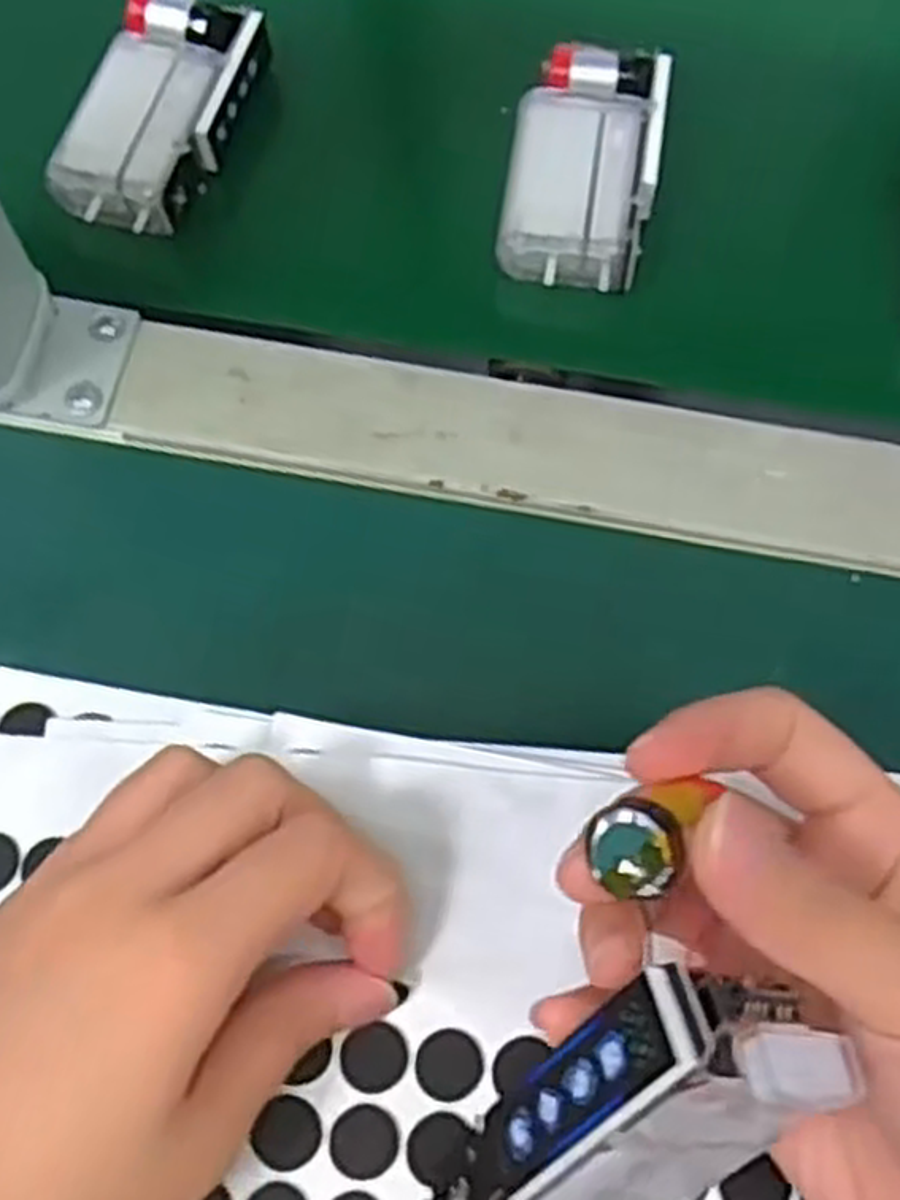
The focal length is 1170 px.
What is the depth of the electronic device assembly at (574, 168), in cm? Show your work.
Opposite edges: (603, 47), (565, 287)
Actual span ~ 7.3 cm
Span in the image = sqrt((603 - 565)**2 + (287 - 47)**2) = 243 px
Distance from the camera = focal length * actual span / span in the image = 1170 * 7.3 / 243 = 35.1 cm
